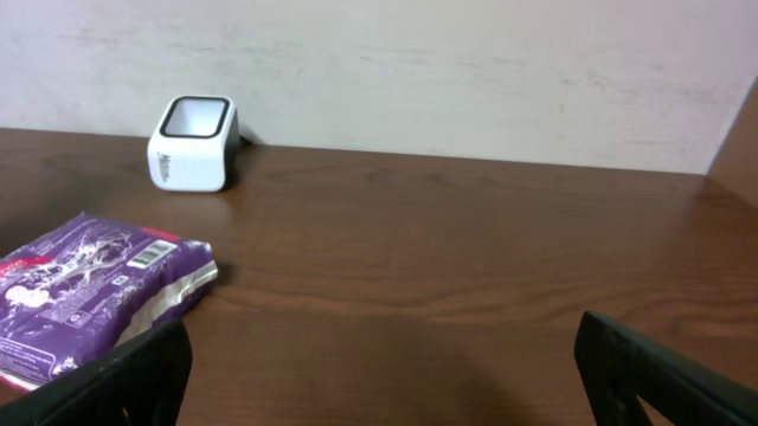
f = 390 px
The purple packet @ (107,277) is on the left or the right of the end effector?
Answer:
left
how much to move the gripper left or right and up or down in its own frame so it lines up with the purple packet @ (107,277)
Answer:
180 millimeters left and 75 millimeters down
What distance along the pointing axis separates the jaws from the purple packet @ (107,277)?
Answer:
roughly 140 millimeters
